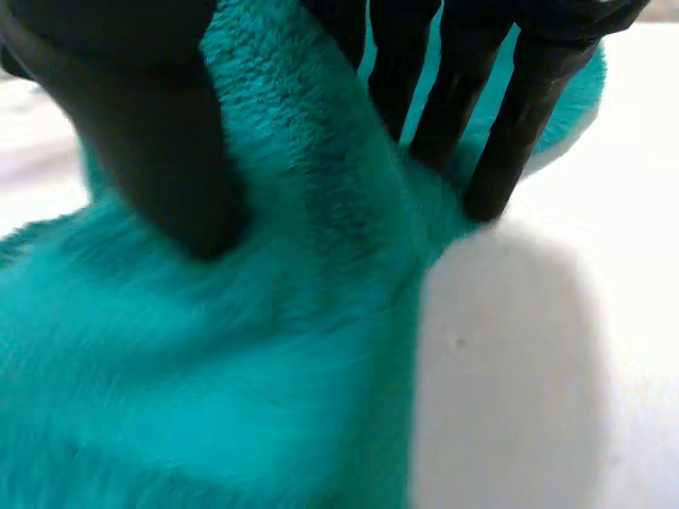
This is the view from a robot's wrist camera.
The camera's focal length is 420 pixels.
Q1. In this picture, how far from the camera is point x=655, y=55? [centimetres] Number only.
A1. 37.8

